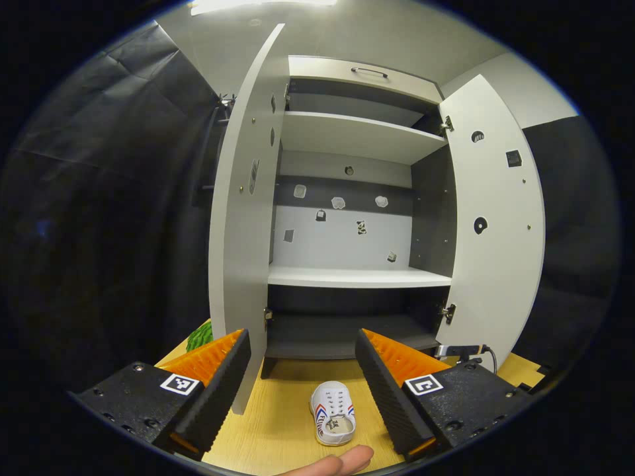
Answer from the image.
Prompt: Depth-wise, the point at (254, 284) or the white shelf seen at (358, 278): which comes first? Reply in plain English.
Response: From the camera's viewpoint, the closer of the point at (254, 284) and the white shelf seen at (358, 278) is the point at (254, 284).

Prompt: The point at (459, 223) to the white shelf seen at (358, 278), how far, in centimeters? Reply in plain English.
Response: The point at (459, 223) and the white shelf seen at (358, 278) sit about 29.8 centimeters from each other.

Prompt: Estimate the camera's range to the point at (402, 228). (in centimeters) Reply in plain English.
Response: Seen from the camera, the point at (402, 228) lies at a depth of 71.9 centimeters.

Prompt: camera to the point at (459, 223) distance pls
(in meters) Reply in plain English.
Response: Seen from the camera, the point at (459, 223) lies at a depth of 0.435 meters.

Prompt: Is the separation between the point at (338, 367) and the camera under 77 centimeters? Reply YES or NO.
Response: YES

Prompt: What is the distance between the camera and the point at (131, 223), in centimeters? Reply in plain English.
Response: The point at (131, 223) sits 45.2 centimeters from the camera.

